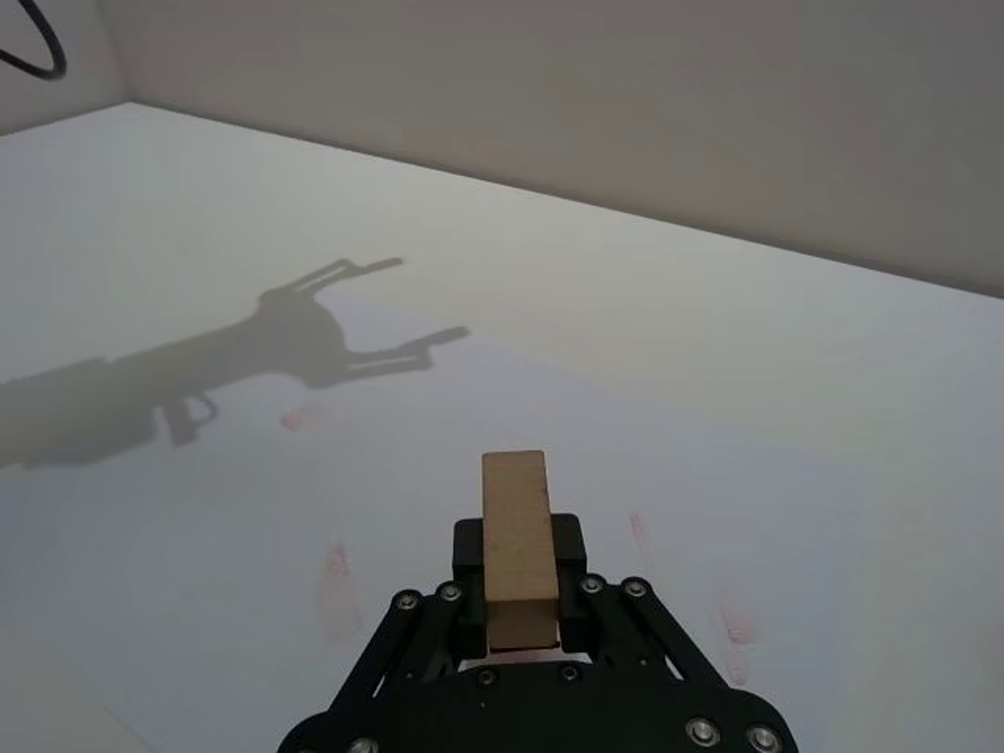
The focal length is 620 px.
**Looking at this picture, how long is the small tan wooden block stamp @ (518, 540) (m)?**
0.051

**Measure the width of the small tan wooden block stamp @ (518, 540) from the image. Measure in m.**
0.019

